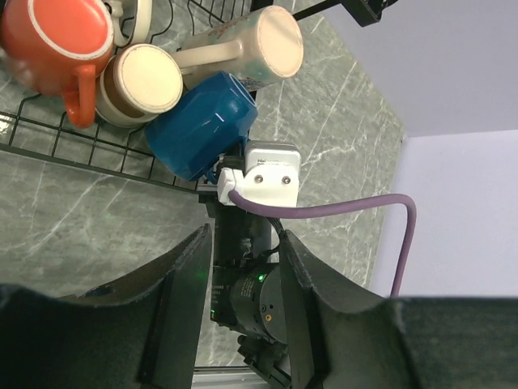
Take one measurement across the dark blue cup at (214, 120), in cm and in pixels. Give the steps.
Real size ≈ 11.7 cm
Opposite edges: (168, 167), (245, 90)
Size in the image = √((245 − 168)² + (167 − 90)²) = 109 px
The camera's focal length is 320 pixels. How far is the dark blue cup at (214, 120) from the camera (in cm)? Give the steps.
Depth = focal length × real size ÷ size in the image = 320 × 11.7 ÷ 109 = 34.3 cm
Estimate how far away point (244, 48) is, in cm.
32.1
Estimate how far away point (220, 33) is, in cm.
34.6
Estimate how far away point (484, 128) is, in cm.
86.1
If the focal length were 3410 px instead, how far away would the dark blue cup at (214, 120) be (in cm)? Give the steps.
Depth = focal length × real size ÷ size in the image = 3410 × 11.7 ÷ 109 = 366.0 cm
